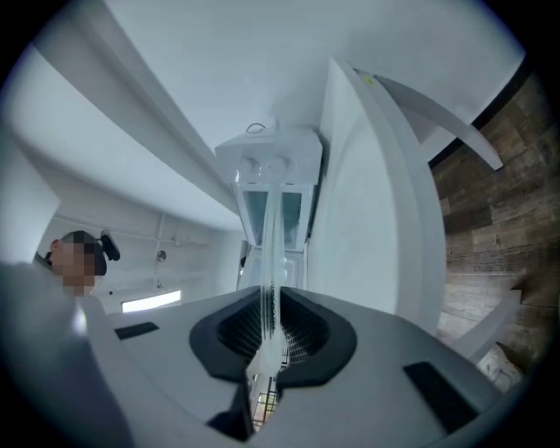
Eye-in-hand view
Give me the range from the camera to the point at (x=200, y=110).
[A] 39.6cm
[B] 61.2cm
[A] 39.6cm
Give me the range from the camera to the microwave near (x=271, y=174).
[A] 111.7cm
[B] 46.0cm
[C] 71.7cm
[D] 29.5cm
[D] 29.5cm
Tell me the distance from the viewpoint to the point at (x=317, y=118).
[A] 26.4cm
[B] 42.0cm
[B] 42.0cm
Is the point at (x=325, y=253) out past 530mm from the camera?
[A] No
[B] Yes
[A] No
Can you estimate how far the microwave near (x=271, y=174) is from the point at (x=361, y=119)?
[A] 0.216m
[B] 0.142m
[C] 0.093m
[A] 0.216m
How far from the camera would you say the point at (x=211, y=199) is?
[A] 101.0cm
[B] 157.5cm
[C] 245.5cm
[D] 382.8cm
[A] 101.0cm
